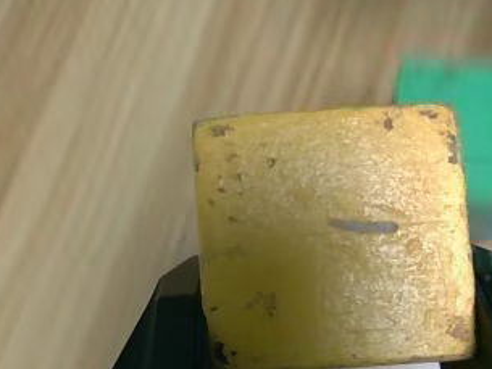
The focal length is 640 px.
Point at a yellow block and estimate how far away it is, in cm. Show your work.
Location: (331, 211)
Edge pixels: (200, 247), (466, 229)
Apparent size = √((466 - 200)² + (247 - 229)²) = 267 px
Physical size ≈ 4.3 cm
Depth = focal length × physical size / apparent size = 640 × 4.3 / 267 = 10.3 cm
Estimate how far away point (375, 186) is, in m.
0.103
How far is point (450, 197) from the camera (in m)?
0.103
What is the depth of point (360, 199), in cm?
10.3
